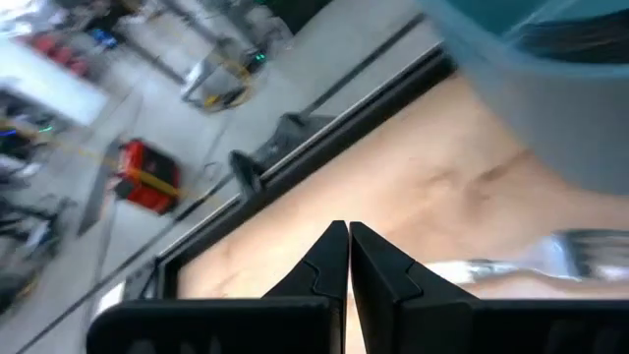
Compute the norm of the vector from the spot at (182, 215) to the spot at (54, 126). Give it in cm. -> About 301.6 cm apart.
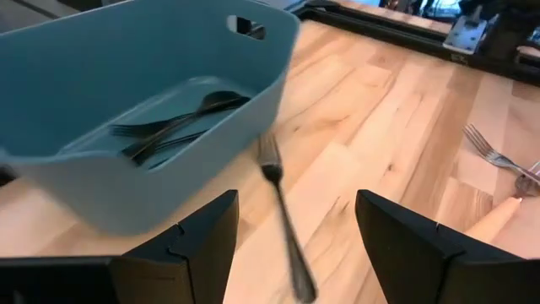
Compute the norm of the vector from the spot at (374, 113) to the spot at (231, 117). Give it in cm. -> About 22.0 cm apart.
